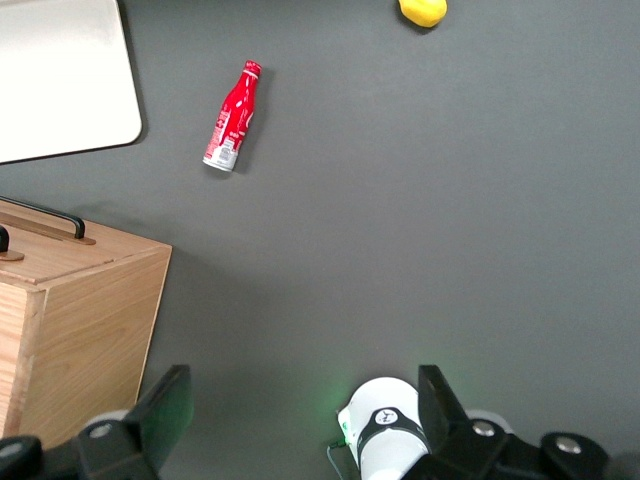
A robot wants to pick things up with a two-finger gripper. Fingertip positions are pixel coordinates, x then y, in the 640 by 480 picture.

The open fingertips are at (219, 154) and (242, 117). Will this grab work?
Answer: No

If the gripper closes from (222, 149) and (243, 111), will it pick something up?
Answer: No

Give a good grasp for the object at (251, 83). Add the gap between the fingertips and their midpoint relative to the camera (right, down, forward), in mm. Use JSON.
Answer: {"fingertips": [[218, 110], [256, 124]], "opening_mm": 70, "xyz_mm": [-152, -216, 672]}

